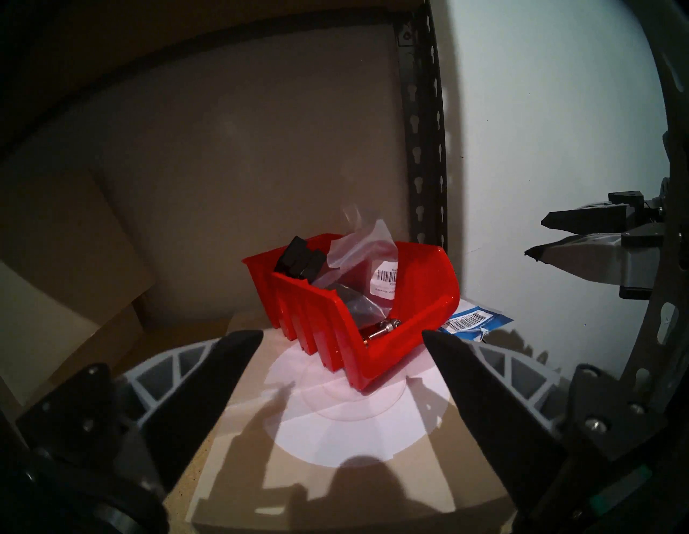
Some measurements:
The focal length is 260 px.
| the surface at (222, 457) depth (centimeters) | 13.3 |
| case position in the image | (376, 354) |
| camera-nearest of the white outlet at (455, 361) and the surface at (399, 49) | not found |
